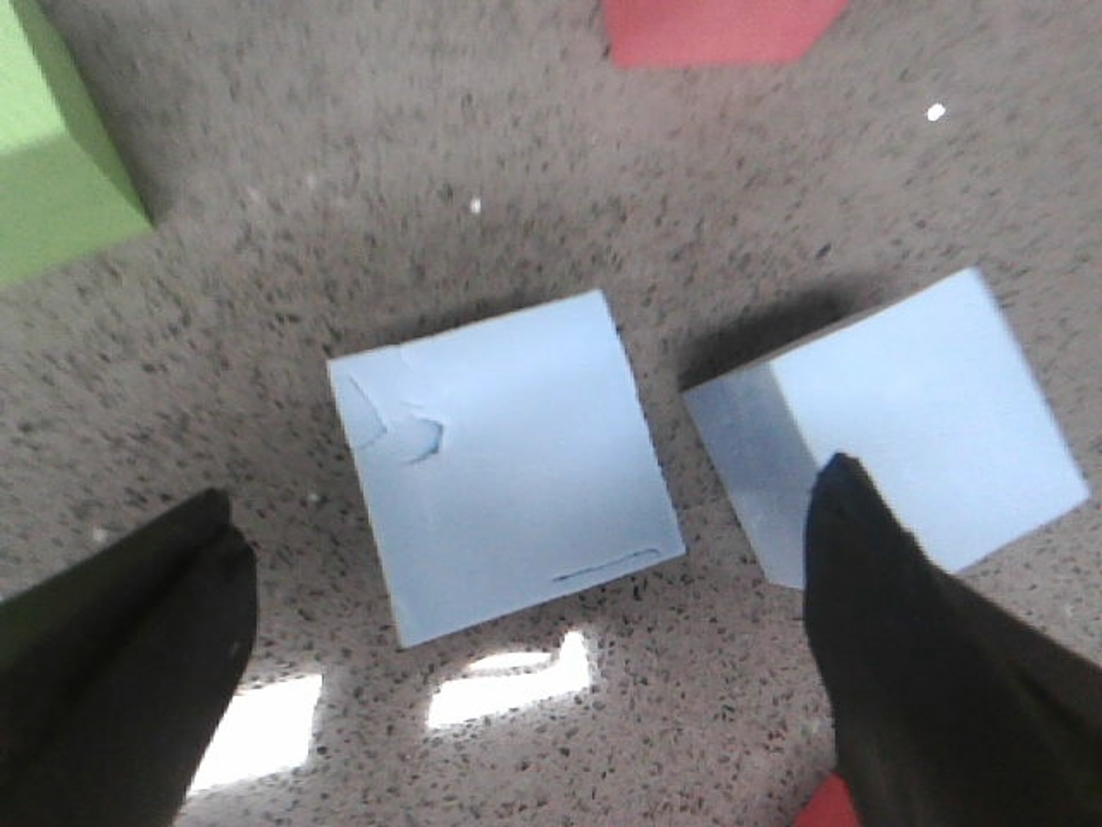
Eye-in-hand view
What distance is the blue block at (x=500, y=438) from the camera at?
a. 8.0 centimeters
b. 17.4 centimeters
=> b. 17.4 centimeters
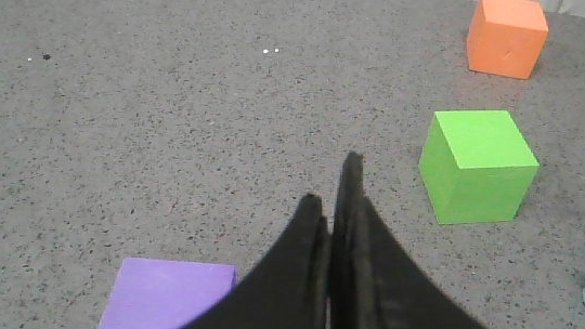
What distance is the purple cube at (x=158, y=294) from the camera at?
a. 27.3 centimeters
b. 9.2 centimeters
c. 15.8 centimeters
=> a. 27.3 centimeters
